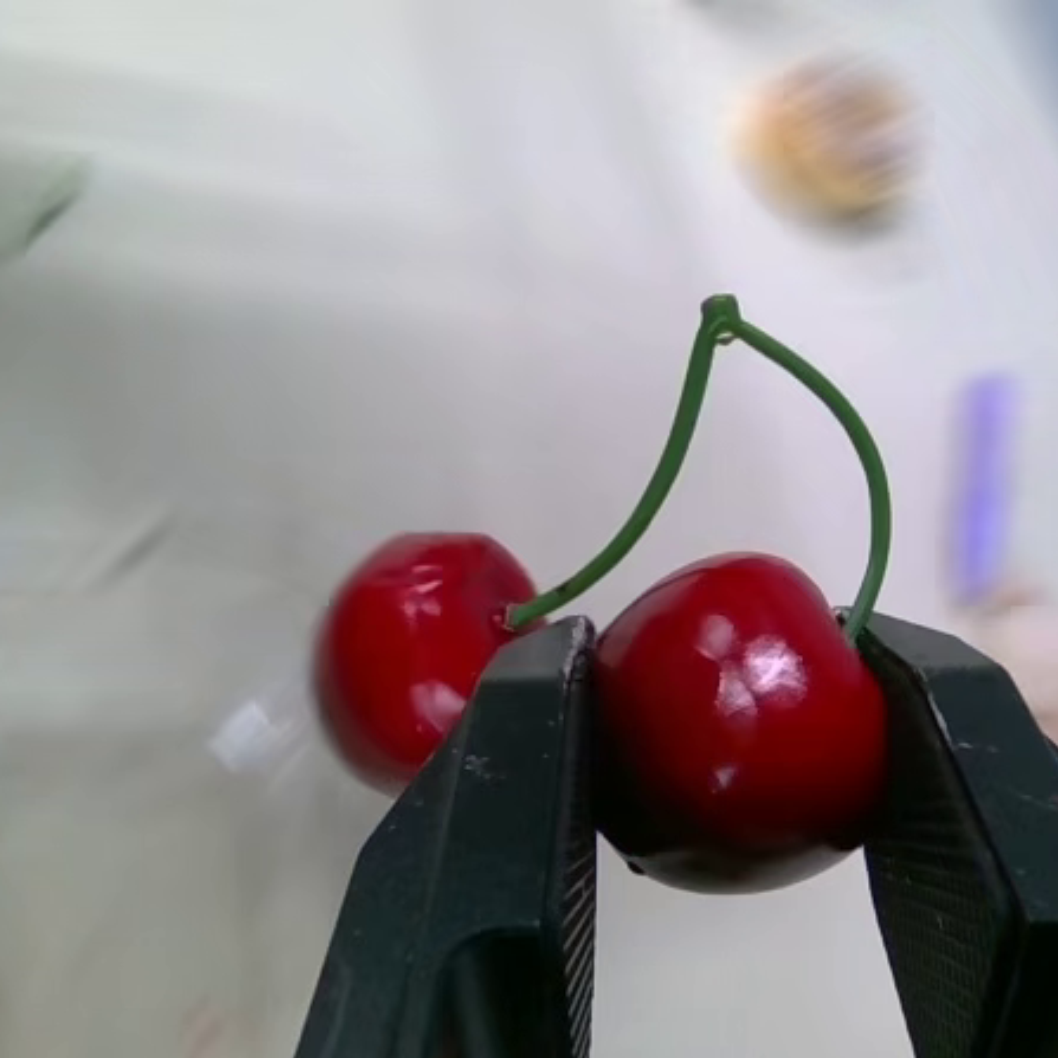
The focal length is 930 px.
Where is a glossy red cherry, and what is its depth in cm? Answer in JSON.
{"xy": [739, 775], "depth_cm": 7.5}
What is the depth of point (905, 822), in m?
0.076
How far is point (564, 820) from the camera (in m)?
0.063
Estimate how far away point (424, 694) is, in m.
0.092
